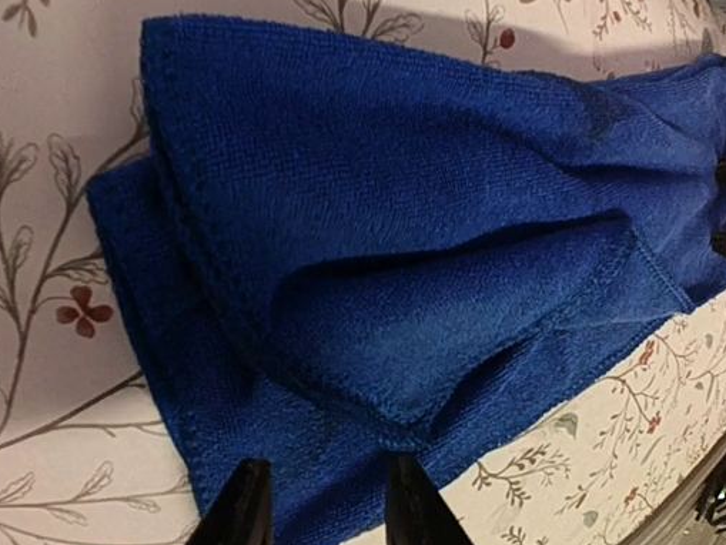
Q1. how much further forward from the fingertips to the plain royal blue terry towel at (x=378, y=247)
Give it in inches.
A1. 1.5in along the approach axis.

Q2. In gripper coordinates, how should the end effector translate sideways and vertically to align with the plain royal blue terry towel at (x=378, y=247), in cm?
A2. Move the gripper 1.1cm right and 3.5cm up.

